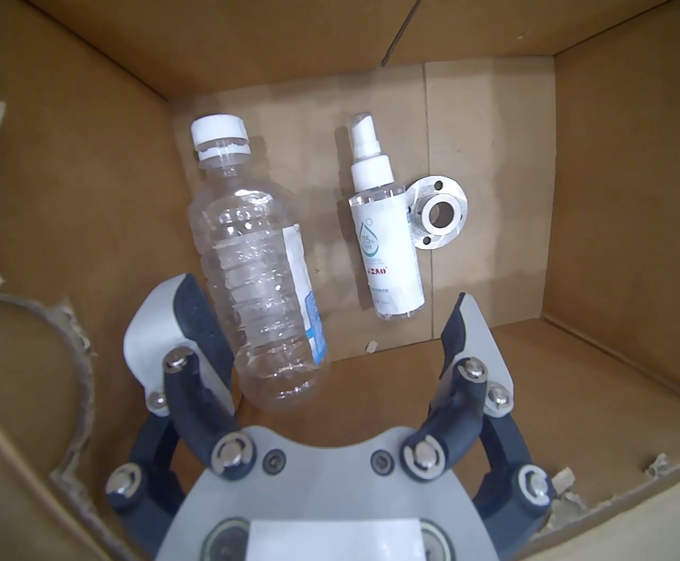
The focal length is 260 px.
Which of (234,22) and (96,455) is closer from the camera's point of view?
(96,455)

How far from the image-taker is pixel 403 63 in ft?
0.55

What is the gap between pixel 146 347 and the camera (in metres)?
0.08

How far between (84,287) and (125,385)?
4.2 centimetres

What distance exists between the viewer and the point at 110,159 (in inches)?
4.18

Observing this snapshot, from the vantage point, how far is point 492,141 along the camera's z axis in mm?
190

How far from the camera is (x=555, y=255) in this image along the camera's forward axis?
0.21 meters

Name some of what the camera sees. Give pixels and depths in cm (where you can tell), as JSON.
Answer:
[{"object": "metal flange", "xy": [436, 213], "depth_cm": 18.9}, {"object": "clear plastic bottle", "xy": [254, 281]}, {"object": "white spray bottle", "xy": [386, 233], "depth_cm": 16.9}]

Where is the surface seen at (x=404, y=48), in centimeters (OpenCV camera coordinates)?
(4.5, -14.4, 14.7)

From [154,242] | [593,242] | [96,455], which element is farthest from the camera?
[593,242]

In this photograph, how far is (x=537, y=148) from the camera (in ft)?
0.63

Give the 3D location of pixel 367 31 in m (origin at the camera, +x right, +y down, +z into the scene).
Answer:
(0.019, -0.131, 0.124)

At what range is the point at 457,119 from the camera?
185 mm

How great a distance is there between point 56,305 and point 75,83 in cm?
8.8

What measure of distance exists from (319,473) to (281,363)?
9.7 centimetres

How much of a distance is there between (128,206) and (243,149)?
66 mm

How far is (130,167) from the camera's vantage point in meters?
0.12

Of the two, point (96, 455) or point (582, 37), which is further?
point (582, 37)
